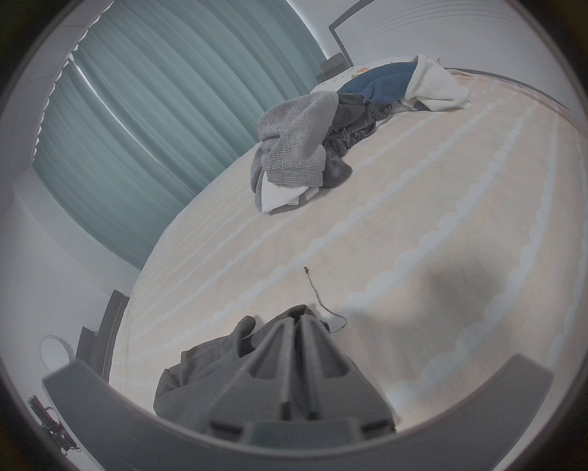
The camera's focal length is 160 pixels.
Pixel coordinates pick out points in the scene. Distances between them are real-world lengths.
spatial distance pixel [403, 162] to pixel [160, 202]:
1.916 metres.
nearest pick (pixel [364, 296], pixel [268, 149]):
Pixel [364, 296].
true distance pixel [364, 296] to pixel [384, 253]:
0.043 metres.
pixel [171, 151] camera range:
1.080 metres.
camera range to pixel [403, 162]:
0.176 metres.
